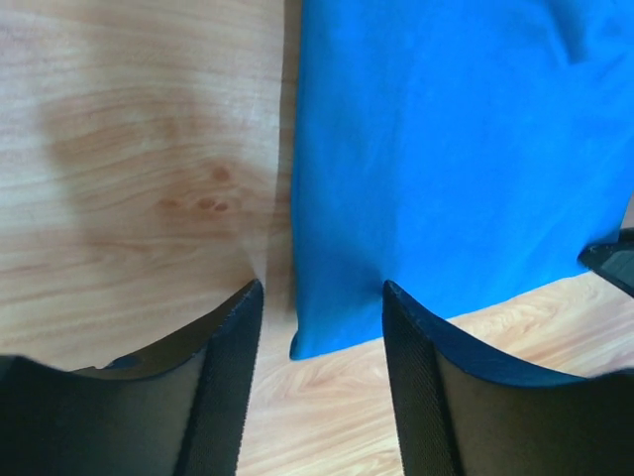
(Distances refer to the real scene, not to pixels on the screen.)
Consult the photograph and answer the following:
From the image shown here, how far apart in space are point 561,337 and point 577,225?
0.14m

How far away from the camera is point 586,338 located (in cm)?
32.8

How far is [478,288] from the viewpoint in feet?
0.60

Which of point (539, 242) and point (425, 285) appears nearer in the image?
point (425, 285)

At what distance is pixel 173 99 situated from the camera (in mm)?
111

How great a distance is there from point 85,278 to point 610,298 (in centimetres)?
37.1

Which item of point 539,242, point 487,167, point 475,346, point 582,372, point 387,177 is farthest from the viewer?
point 582,372

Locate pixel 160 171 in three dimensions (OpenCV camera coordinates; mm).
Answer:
(-50, -21, 118)

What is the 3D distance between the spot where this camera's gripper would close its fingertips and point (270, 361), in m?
0.04

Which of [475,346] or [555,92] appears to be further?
[555,92]

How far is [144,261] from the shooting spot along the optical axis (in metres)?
0.13

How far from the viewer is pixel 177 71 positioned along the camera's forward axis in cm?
10.8

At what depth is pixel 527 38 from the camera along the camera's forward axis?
14.2 cm

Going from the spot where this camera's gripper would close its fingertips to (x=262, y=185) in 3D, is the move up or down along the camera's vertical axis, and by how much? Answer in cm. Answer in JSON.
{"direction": "up", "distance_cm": 4.0}

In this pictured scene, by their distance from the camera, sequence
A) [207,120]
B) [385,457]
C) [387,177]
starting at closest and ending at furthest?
[207,120], [387,177], [385,457]

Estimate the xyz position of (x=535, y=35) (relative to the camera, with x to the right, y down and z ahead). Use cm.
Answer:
(7.9, -7.7, 14.3)

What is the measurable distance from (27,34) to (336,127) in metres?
0.08

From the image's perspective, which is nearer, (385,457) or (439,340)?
(439,340)

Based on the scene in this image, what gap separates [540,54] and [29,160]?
17.6 cm

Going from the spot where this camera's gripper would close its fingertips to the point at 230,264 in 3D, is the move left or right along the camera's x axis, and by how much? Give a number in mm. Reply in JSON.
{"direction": "left", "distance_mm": 33}

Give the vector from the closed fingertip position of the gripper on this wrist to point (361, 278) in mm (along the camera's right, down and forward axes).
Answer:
(16, -6, 1)

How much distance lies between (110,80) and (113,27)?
13 mm

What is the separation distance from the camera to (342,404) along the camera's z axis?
20.8cm

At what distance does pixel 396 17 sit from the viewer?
11.8cm

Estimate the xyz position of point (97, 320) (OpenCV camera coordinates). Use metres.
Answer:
(-0.075, 0.027, 0.128)

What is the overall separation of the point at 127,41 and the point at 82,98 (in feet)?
0.06

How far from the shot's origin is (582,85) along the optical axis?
0.551 ft
